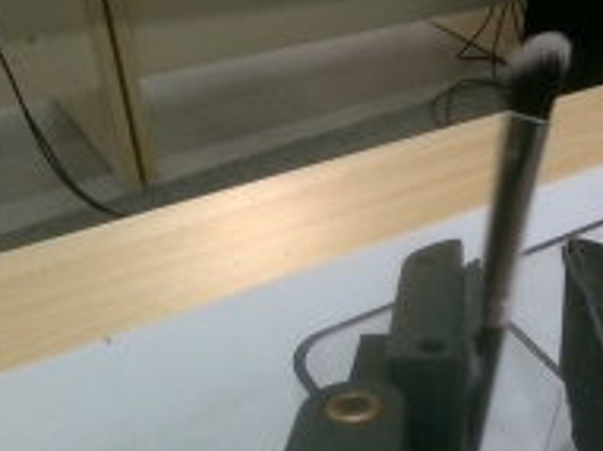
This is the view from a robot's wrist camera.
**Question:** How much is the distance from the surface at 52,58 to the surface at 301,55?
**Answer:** 737 millimeters

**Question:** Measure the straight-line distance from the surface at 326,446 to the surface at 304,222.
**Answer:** 292 millimeters

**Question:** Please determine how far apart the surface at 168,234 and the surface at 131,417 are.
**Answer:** 130 millimeters

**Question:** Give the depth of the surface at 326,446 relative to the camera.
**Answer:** 65 millimeters

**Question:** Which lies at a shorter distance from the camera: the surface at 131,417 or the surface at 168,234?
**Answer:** the surface at 131,417

